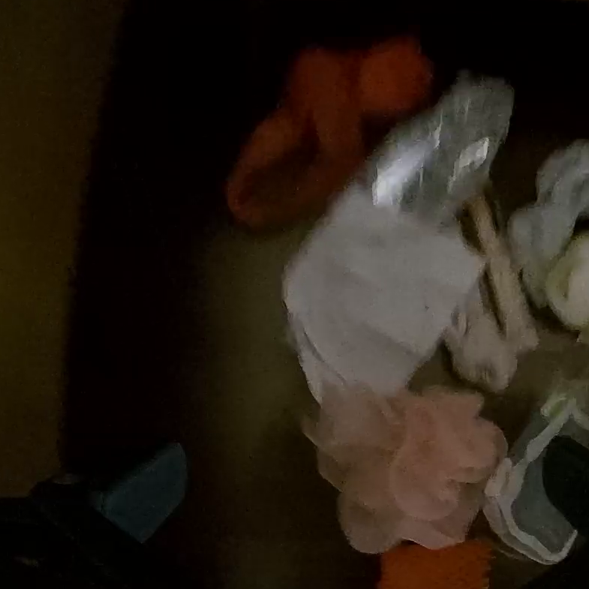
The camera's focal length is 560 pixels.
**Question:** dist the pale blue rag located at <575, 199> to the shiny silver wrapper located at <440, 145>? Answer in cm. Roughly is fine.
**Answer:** ~11 centimetres

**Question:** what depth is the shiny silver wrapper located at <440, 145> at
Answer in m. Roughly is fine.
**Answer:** That's 0.34 metres.

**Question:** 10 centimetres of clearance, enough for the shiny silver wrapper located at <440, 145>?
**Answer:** yes

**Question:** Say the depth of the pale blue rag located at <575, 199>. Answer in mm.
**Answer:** About 365 millimetres.

